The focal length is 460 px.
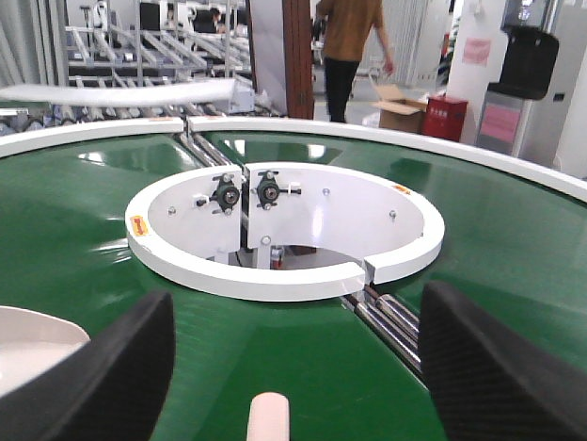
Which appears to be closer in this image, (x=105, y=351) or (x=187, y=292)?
(x=105, y=351)

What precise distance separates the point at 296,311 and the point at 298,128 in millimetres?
1121

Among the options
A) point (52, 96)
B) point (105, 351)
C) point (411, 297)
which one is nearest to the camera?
point (105, 351)

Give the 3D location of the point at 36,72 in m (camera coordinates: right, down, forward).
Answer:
(-1.342, -0.776, 2.419)

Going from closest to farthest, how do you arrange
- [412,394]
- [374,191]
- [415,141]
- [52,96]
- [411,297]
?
[412,394] → [411,297] → [374,191] → [415,141] → [52,96]

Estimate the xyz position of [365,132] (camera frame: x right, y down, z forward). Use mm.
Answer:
(263, -322, 1688)

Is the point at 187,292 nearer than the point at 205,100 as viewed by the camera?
Yes

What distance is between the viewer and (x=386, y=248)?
1111mm

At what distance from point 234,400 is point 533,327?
46.3 centimetres

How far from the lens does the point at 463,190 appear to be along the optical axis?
4.108 ft

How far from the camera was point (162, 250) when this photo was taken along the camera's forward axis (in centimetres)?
75.4

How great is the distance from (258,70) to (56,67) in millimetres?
1122

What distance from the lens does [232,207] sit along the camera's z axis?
3.819ft

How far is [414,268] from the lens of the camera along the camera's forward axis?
80.5 centimetres

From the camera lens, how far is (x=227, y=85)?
6.578ft

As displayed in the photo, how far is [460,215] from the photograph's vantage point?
1094 millimetres

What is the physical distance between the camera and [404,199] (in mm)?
1067

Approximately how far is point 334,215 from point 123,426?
1138 mm

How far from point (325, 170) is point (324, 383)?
28.33 inches

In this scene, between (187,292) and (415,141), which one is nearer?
(187,292)

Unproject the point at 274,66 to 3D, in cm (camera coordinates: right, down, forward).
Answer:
(-9.1, -73.4, 219.0)

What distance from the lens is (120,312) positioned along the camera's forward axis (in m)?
0.67

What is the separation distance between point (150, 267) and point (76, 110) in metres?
1.45
